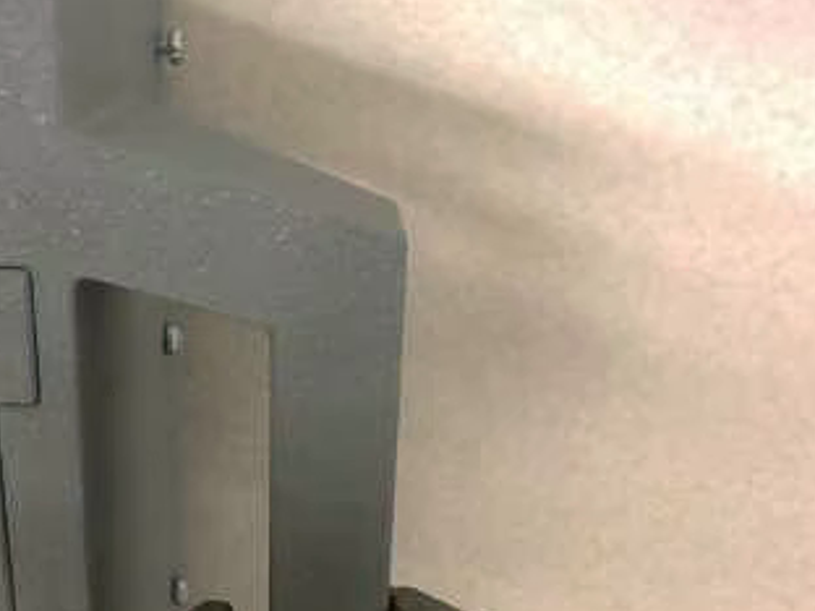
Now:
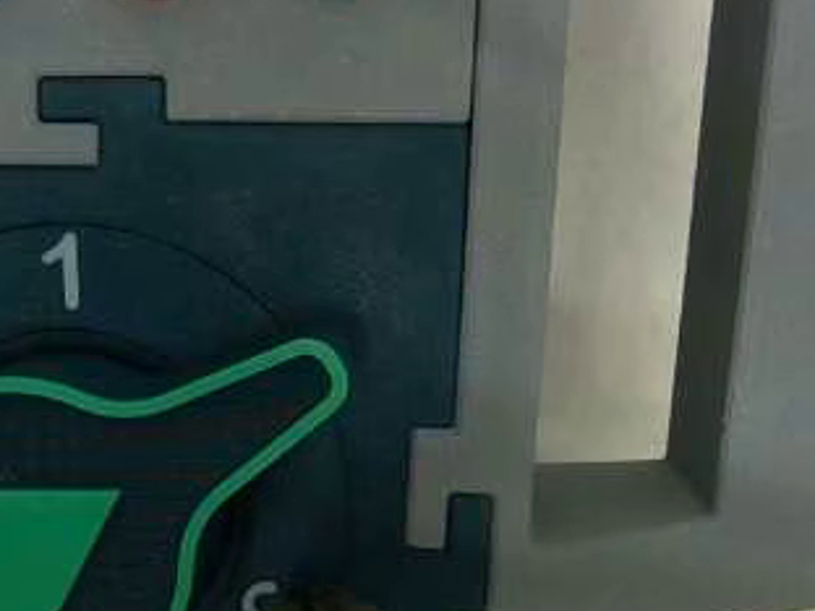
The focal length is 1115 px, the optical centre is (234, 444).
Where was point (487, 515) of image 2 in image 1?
out of view
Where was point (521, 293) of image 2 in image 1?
out of view
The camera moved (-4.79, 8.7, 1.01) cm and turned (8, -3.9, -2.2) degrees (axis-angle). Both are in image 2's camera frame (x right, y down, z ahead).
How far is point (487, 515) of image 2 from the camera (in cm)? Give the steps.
Same point in image 1: out of view, so can't triangulate
Depth ≈ 14.2 cm
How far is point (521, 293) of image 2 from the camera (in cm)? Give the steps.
Same point in image 1: out of view, so can't triangulate
Depth ≈ 13.4 cm
